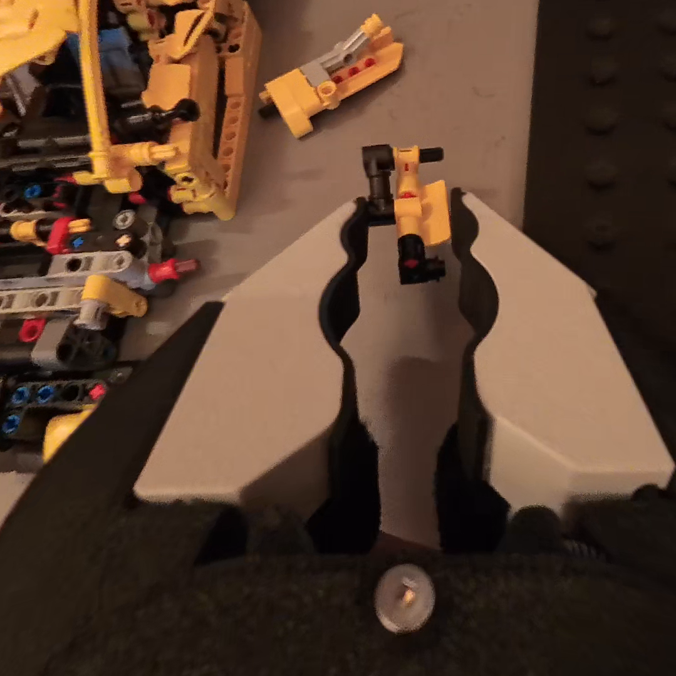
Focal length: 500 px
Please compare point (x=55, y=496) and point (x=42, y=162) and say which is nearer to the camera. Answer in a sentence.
Comparing point (x=55, y=496) with point (x=42, y=162), the nearer to the camera is point (x=55, y=496).

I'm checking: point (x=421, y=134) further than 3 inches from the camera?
yes

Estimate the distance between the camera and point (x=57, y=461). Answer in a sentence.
The distance between the camera and point (x=57, y=461) comes out to 3.0 inches.

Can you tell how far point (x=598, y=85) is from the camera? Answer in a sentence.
The camera is separated from point (x=598, y=85) by 6.0 inches.

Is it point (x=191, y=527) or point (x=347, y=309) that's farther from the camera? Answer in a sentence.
Of point (x=191, y=527) and point (x=347, y=309), the camera is farther from point (x=347, y=309).

